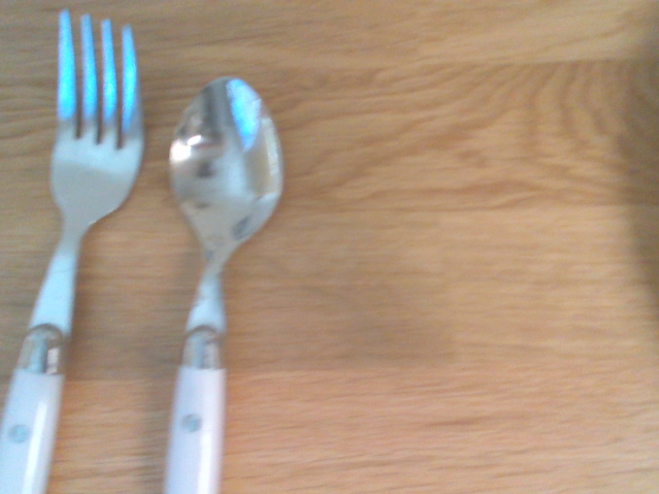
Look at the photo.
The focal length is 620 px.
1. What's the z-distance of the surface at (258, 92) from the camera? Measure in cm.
21.0
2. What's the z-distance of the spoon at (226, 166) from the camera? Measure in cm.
19.3
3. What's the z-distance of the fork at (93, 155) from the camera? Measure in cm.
20.5
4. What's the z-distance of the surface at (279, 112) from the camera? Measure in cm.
21.0
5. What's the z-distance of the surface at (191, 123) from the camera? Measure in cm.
19.4
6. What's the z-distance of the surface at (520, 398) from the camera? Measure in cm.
20.3
